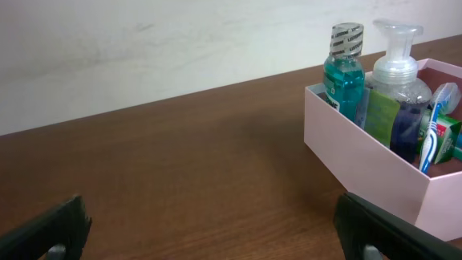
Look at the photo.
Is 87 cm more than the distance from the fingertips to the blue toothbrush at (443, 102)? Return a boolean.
true
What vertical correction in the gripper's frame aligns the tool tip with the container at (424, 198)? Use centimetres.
down 7.1 cm
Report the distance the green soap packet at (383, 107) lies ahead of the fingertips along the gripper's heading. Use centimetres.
20.7 cm
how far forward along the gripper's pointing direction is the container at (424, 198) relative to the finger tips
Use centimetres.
7.9 cm
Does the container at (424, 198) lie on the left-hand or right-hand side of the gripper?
right
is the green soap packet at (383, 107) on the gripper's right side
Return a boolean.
true
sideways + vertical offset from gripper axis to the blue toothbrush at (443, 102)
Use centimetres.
right 28.0 cm, then down 5.1 cm
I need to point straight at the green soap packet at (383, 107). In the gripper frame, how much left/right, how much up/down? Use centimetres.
right 19.9 cm, then down 5.2 cm
